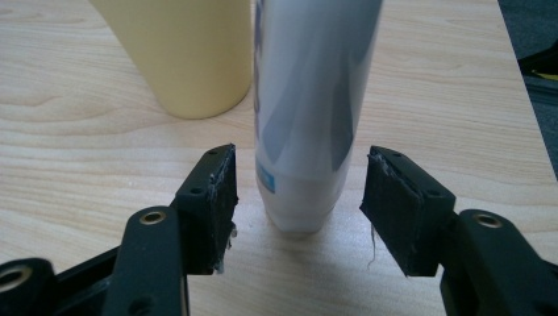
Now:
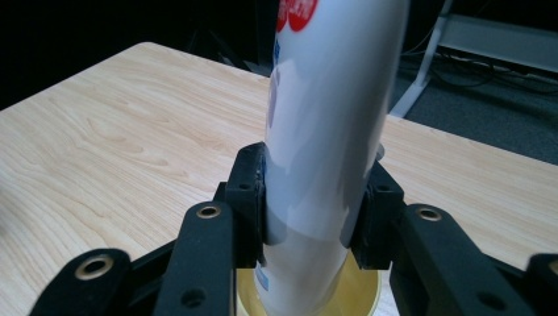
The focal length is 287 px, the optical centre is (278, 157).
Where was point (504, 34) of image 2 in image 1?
out of view
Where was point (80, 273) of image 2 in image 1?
on the gripper
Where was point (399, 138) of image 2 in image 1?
out of view
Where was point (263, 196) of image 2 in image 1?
on the gripper
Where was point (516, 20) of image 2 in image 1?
out of view
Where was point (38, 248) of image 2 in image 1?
out of view
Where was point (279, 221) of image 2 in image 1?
moved
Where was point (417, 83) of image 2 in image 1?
out of view
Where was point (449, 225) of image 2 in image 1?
on the gripper
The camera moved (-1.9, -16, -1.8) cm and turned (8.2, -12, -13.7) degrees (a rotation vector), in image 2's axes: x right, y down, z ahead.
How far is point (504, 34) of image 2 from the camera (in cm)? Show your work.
Match in image 1: out of view, so can't triangulate
Depth ~ 121.0 cm
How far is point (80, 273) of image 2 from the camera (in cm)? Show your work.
Match in image 1: it moves with the camera, so can't triangulate
Depth ~ 5.6 cm
